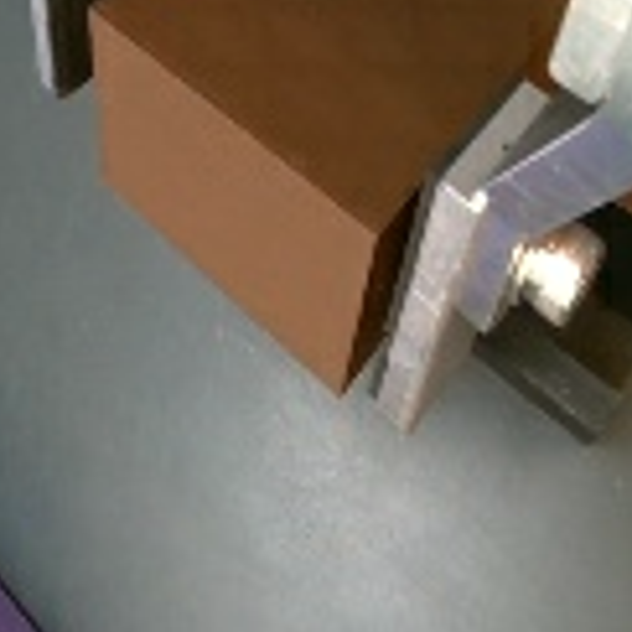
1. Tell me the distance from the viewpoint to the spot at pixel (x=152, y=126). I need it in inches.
Roughly 5.6 inches from the viewpoint.
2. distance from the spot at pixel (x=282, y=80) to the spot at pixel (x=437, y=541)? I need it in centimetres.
That's roughly 10.6 centimetres.
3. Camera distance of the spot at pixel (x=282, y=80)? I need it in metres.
It's roughly 0.136 metres from the lens.
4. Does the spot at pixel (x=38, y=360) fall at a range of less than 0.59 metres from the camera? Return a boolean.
True
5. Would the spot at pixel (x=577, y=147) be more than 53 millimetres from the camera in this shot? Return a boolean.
True
